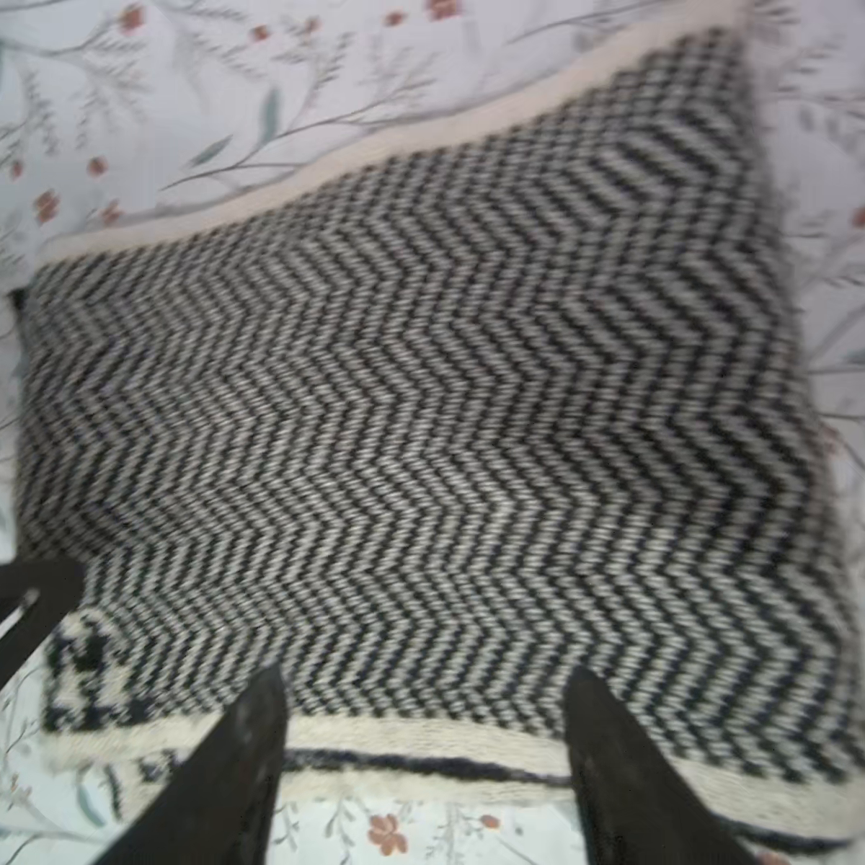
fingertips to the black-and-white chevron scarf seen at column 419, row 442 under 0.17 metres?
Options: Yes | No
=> Yes
